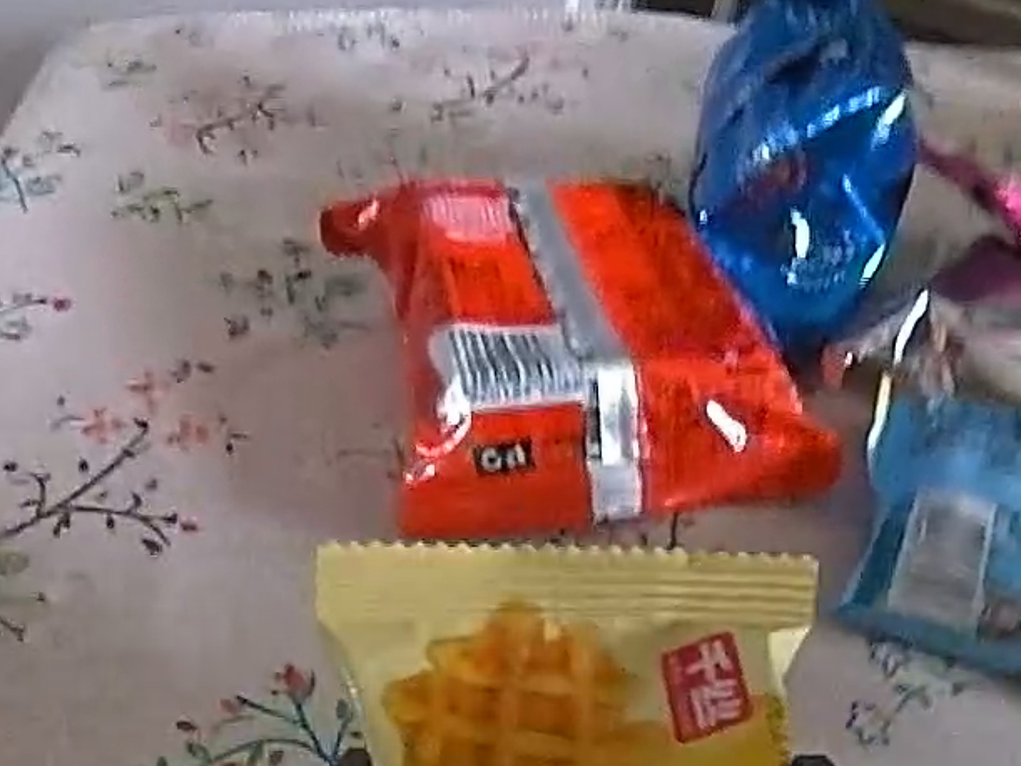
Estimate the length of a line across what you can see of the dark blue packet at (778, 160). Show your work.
Real span ≈ 5.2 cm
Edges: (698, 150), (910, 177)
Span in pixels = sqrt((910 - 698)^2 + (177 - 150)^2) = 214 px
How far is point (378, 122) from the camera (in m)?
0.37
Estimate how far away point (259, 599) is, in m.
0.23
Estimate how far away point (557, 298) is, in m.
0.26
